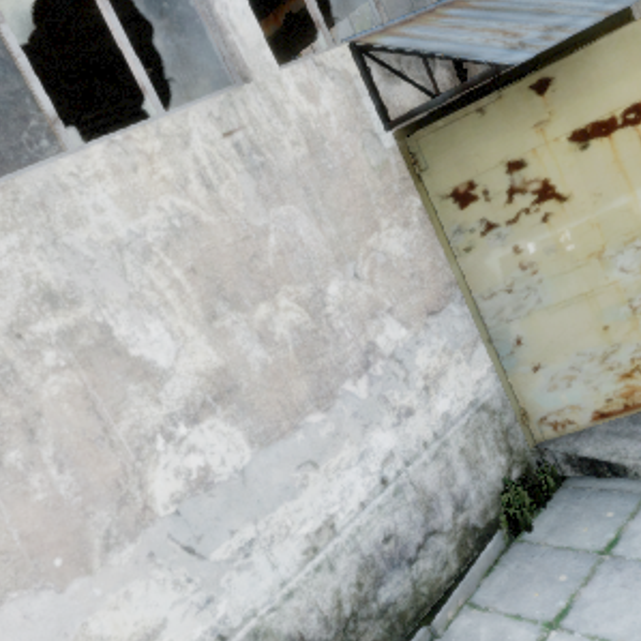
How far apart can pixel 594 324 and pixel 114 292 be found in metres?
5.21

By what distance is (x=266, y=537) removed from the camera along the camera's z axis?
586cm

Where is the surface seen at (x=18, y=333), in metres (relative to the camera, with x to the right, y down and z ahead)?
(-2.20, 0.10, 4.81)

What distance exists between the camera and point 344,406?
6595 millimetres

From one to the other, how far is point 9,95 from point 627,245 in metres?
17.8

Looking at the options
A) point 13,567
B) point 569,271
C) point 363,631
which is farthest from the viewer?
point 569,271

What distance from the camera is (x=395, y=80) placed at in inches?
300

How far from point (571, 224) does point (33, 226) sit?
5360 mm

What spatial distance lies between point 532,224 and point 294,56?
18403 millimetres

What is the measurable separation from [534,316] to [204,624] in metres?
4.83

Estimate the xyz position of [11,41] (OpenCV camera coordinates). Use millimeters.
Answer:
(-2379, -2112, 5253)

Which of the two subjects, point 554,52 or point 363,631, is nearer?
point 363,631

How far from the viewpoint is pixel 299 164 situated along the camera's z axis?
21.8 feet

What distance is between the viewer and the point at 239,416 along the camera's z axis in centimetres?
585

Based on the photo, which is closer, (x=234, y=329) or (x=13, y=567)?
(x=13, y=567)

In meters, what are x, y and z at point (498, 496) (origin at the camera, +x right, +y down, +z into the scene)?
(1.98, 2.02, 7.80)

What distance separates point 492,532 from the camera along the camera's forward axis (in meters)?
7.66

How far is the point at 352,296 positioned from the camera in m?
6.85

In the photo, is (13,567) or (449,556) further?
(449,556)

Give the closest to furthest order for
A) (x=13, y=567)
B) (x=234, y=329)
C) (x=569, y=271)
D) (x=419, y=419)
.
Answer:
(x=13, y=567) < (x=234, y=329) < (x=419, y=419) < (x=569, y=271)

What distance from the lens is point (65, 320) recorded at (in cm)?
504

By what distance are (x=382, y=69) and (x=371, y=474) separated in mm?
4224

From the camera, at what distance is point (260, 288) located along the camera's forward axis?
6180mm
